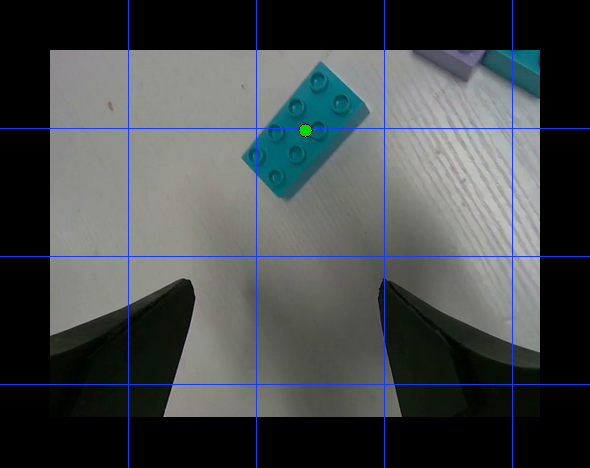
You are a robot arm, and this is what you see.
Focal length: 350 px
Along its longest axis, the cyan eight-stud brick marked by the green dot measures 6 cm.
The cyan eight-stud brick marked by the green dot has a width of 3 cm.
